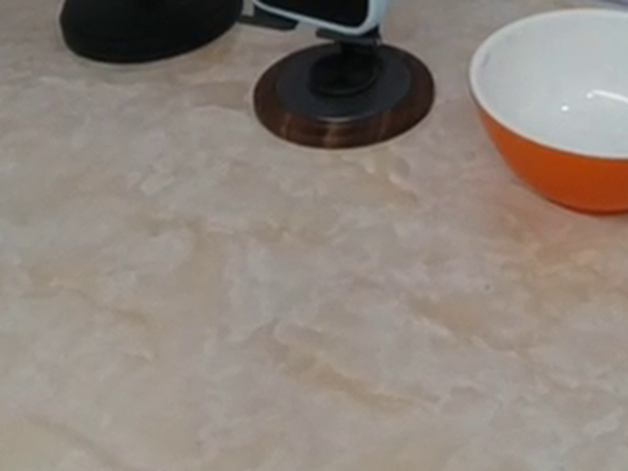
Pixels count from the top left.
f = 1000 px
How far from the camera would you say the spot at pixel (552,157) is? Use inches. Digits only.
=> 15.4
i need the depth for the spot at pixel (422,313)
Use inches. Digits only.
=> 15.8
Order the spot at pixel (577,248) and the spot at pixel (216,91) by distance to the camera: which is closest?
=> spot at pixel (577,248)
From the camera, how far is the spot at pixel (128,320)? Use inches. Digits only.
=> 16.3
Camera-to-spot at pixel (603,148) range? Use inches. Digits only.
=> 17.8
